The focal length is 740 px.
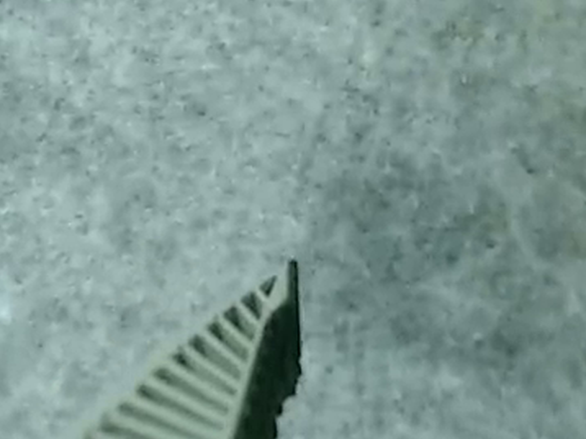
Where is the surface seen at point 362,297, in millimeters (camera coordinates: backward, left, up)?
(-144, -13, -15)

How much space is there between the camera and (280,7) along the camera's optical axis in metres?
0.140

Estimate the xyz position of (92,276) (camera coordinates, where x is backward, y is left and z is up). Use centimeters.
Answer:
(-15.1, 3.8, -1.1)

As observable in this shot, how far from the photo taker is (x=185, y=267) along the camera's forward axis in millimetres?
148

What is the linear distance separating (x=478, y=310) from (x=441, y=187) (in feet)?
0.081

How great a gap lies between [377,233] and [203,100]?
0.138 feet

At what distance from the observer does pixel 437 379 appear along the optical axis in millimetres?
144

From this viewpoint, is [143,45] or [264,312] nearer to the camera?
[264,312]

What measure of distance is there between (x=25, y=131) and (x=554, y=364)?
11.1 cm

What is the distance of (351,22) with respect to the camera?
0.139 metres

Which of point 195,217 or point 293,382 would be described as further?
point 195,217

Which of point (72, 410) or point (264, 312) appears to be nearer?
point (264, 312)

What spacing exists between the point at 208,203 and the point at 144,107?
0.073 feet

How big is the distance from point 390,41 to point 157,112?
0.047 metres

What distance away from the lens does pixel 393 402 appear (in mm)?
145

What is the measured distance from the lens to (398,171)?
0.141 metres

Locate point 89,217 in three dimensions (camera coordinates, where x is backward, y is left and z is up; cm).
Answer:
(-15.0, 3.9, 0.1)

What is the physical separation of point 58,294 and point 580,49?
0.111m

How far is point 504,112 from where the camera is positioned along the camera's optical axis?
0.137 m

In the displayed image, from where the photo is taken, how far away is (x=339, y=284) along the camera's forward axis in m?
0.144

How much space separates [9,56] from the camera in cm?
14.9
